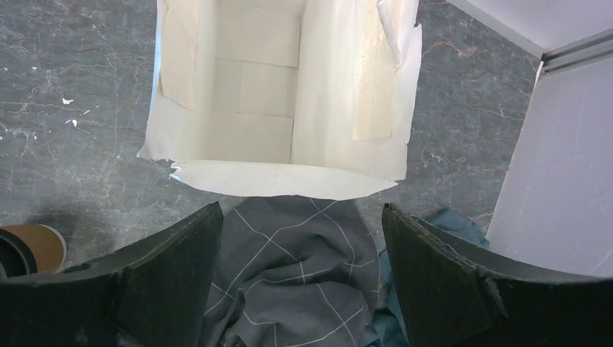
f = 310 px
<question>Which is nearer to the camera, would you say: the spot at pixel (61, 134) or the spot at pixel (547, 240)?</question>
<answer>the spot at pixel (61, 134)</answer>
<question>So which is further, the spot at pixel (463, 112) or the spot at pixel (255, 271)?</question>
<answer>the spot at pixel (463, 112)</answer>
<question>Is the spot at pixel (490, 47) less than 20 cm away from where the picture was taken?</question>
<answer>no</answer>
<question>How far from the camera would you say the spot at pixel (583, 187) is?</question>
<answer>42.6 cm</answer>
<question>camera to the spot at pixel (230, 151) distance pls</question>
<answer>39.5 cm</answer>
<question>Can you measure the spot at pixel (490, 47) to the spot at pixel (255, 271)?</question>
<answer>49.2 cm</answer>
